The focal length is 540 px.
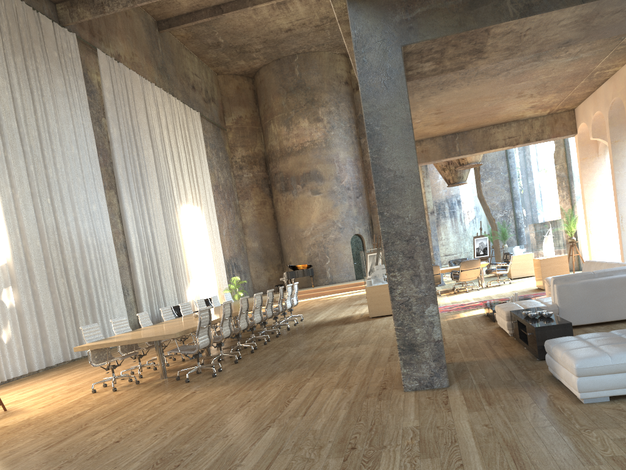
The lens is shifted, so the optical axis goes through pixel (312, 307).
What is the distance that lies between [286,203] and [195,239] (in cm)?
768

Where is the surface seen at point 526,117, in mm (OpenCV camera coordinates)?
(4702, -4175, 11823)

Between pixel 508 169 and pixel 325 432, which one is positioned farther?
pixel 508 169

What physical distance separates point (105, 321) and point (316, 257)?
45.8ft

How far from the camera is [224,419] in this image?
5376mm

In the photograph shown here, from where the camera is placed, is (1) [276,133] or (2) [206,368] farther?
(1) [276,133]

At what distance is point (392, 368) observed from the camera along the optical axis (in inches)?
256

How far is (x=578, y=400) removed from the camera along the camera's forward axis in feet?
13.9

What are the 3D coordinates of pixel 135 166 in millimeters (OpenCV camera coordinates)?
(-5639, -4471, 17060)

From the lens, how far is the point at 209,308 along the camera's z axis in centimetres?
807

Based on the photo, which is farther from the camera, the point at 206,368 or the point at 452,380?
the point at 206,368

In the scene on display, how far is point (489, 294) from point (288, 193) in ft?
51.5

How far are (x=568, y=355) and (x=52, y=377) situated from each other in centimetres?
968

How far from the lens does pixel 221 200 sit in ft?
82.0

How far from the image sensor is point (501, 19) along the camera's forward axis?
15.8 ft

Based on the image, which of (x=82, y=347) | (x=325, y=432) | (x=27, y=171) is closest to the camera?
(x=325, y=432)

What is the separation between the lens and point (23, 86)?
40.8 ft

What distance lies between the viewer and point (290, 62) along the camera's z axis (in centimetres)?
2598

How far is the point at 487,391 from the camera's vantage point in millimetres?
4899

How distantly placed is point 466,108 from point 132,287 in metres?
10.8

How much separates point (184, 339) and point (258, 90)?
2040 centimetres

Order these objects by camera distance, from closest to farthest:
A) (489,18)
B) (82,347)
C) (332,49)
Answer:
1. (489,18)
2. (82,347)
3. (332,49)

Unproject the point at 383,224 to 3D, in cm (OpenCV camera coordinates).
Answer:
(68, -80, 521)
